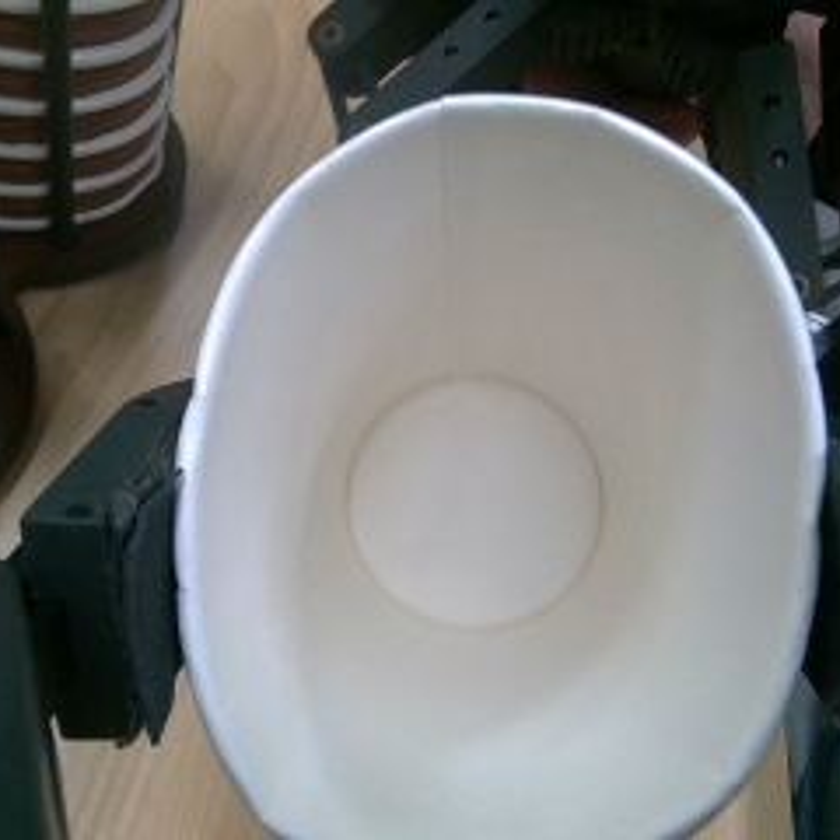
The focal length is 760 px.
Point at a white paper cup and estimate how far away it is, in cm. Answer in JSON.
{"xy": [498, 460], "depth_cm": 12.4}
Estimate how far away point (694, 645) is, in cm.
8.5
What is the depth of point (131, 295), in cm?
24.1
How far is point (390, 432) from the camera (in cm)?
12.6
